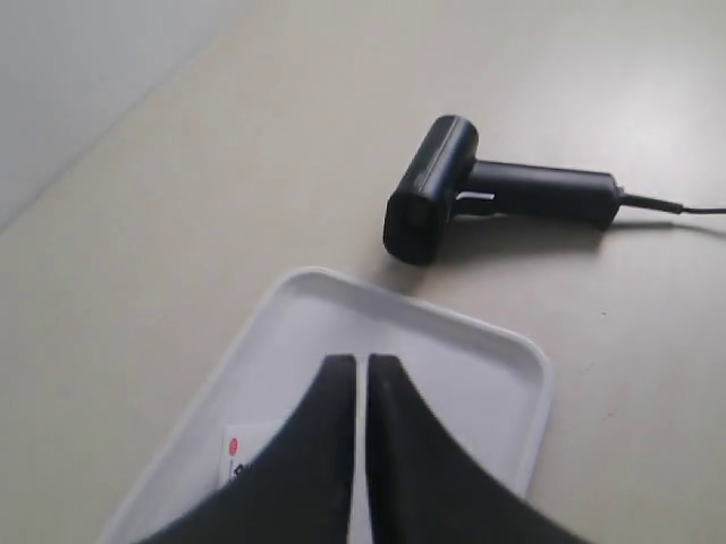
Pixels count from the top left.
Query: The box located at (241, 445) to the tray located at (533, 367), how far? (in centimetres)
Result: 18.0cm
Query: The spot at (157, 146) to the spot at (621, 283), how far? (in centimetres)
Result: 40.7cm
Query: The spot at (85, 388) to the spot at (163, 70), how far? (in centimetres)
Result: 35.3cm
Query: The spot at (472, 198) to the spot at (470, 101), how far? (in centimetres)
Result: 15.9cm
Query: Does the camera see the tray located at (533, 367) from a shorter distance than the spot at (472, 198)?
Result: Yes
Query: What depth does the camera see the spot at (470, 101) at? (in centimetres)
Result: 51.7cm
Query: Between the spot at (491, 92) and the box located at (241, 445), which is nearer the lens?
Result: The box located at (241, 445)
